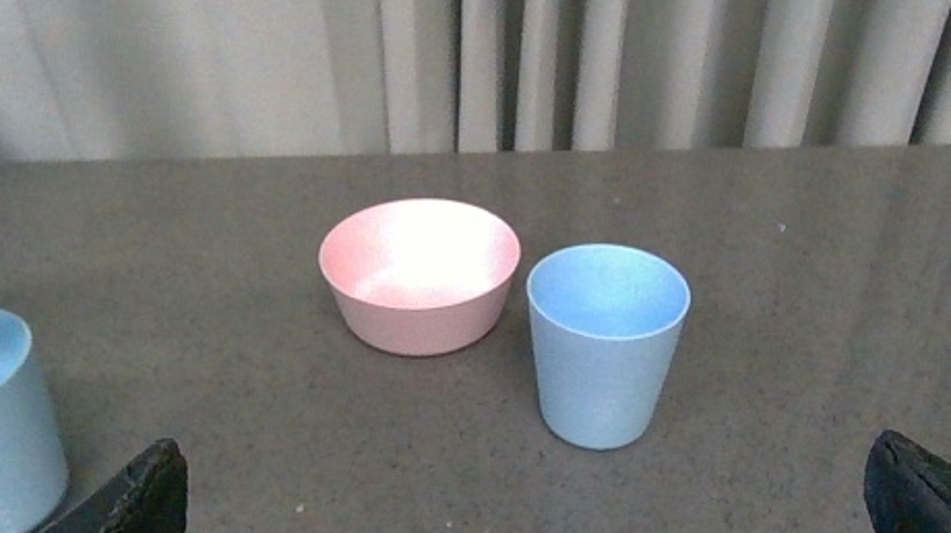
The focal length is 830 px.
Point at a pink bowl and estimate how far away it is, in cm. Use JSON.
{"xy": [420, 269], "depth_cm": 55.3}
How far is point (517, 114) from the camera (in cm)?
71.6
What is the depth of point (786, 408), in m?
0.449
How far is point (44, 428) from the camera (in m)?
0.368
